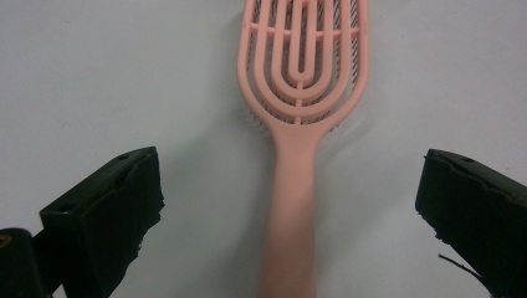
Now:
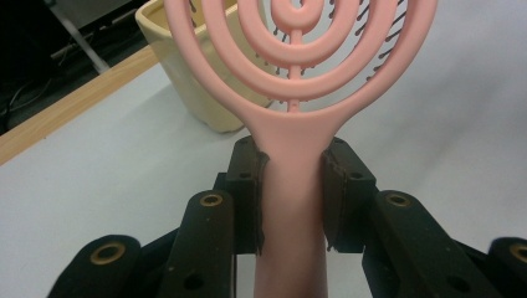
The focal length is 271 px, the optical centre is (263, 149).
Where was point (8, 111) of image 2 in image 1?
out of view
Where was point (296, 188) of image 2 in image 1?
moved
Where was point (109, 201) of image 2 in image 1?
[162, 60]
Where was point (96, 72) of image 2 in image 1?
out of view
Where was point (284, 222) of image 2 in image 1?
moved
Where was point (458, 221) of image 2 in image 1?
out of view
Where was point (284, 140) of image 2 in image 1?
moved
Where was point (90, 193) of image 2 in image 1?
[132, 47]
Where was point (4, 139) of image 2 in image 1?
out of view
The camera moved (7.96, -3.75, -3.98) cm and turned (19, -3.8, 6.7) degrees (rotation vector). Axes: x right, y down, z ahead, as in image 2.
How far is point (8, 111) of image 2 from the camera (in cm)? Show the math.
In image 1: out of view, so can't triangulate
Depth by eye ≈ 152.1 cm
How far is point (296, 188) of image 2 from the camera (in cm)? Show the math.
In image 1: it moved, so can't triangulate
Depth by eye ≈ 8.1 cm
